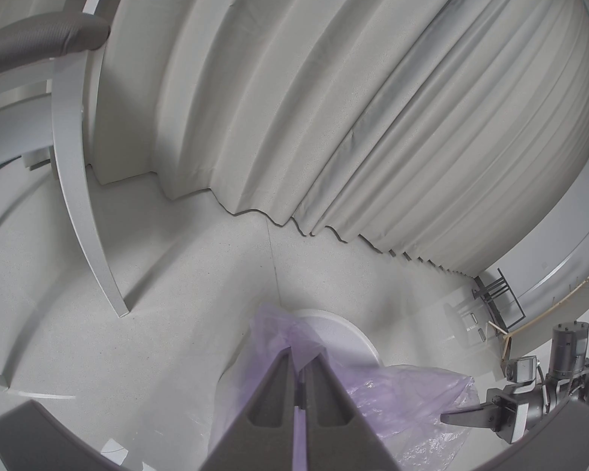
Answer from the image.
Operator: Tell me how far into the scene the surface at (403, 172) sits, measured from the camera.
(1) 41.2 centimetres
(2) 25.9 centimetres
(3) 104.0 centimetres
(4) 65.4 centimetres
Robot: 4
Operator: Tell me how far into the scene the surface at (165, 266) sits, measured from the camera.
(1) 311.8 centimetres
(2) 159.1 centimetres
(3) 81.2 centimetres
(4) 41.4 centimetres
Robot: 4
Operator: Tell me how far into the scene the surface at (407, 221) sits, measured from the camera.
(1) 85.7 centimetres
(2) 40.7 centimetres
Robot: 1
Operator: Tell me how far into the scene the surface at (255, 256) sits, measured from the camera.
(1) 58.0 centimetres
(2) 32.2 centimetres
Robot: 1
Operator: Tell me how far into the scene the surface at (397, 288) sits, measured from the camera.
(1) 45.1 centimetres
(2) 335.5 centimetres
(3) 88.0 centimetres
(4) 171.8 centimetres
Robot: 3
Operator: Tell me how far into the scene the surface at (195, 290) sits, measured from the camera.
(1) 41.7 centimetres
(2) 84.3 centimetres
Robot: 1
